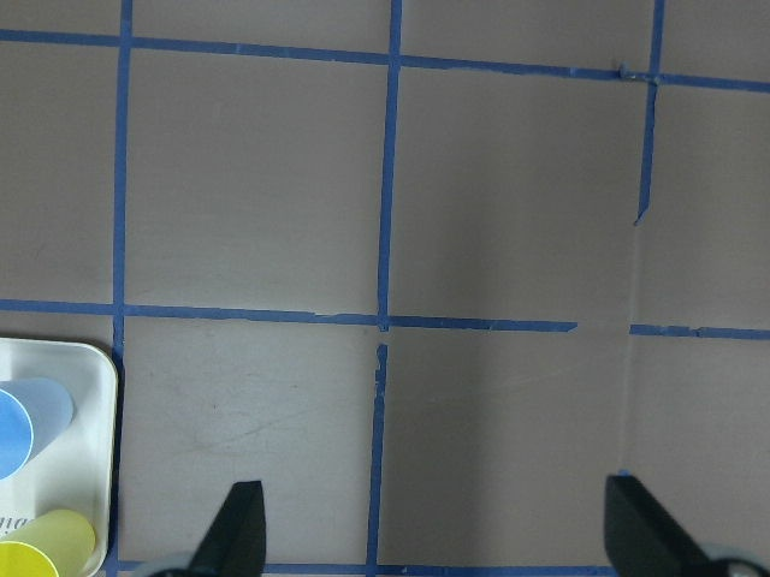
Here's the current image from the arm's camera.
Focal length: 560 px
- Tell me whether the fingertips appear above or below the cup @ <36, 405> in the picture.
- The fingertips appear below the cup @ <36, 405> in the picture.
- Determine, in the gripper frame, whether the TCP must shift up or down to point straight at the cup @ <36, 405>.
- Move the gripper down.
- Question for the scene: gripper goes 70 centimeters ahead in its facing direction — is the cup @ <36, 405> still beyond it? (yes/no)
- No
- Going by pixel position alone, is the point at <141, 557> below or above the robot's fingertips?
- In the photo, the point at <141, 557> is below the robot's fingertips.
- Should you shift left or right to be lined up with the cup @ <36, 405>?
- Left, as far as I can tell.
